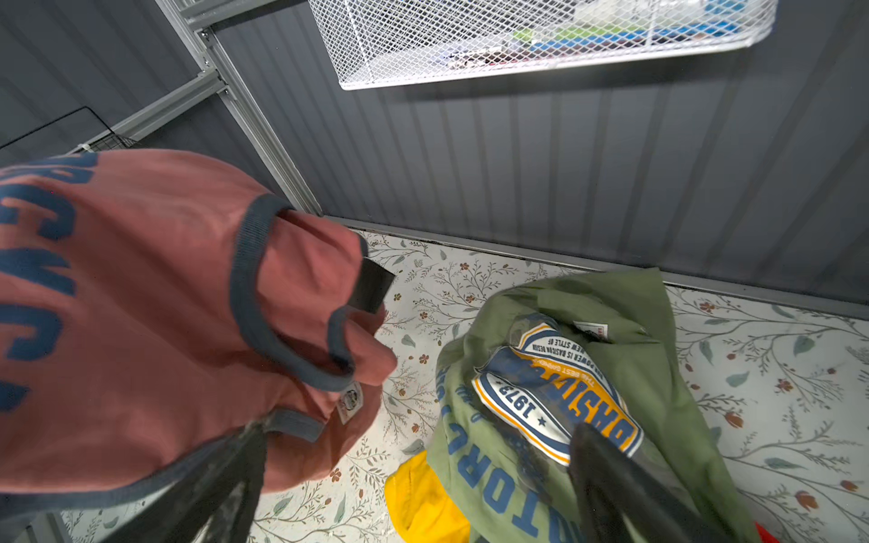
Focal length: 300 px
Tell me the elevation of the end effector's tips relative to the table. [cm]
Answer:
36.2 cm
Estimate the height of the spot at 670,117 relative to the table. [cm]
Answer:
23.1 cm
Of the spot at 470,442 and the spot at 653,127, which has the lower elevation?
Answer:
the spot at 470,442
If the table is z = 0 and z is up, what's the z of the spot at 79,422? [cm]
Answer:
38.4 cm
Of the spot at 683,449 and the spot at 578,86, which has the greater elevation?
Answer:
the spot at 578,86
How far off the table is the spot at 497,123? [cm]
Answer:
23.0 cm
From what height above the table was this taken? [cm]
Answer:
46.1 cm
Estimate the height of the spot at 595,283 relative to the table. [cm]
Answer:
2.2 cm
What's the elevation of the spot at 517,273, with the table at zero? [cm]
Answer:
0.0 cm
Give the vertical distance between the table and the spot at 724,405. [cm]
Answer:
0.0 cm
